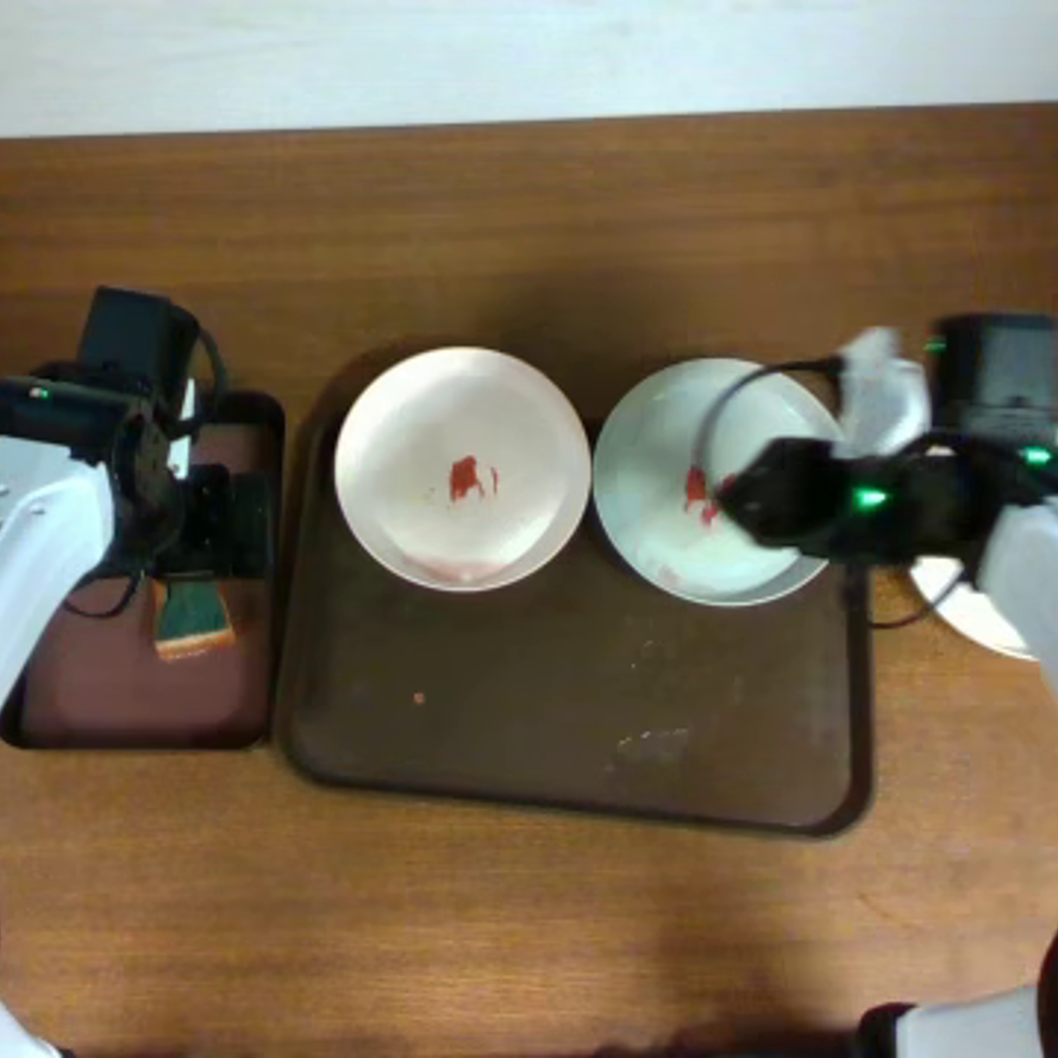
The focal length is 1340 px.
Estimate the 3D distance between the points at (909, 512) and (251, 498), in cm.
37.5
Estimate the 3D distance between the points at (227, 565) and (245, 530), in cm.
3.4
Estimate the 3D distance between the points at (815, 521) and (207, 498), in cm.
35.2
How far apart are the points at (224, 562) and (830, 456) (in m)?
0.35
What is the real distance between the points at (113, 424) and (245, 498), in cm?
21.9
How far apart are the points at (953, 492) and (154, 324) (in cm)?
39.7
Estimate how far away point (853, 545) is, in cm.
77.7
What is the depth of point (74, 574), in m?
0.59
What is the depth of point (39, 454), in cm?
57.9
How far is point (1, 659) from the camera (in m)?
0.52
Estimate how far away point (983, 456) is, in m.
0.63
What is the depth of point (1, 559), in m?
0.53
